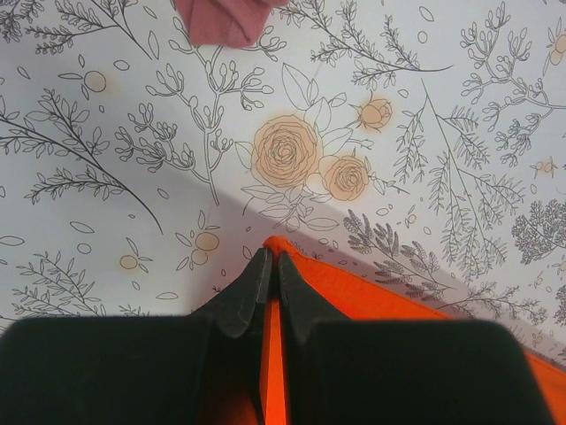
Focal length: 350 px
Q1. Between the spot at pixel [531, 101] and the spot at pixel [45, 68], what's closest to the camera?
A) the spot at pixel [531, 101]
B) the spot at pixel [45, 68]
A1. B

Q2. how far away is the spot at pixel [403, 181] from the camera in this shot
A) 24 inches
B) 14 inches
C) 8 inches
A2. C

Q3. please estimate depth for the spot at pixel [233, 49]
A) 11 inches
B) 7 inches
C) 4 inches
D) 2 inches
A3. B

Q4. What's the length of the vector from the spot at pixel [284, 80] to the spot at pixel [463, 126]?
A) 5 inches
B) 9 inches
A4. A

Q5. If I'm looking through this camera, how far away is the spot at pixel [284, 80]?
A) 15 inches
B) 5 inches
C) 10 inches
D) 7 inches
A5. D

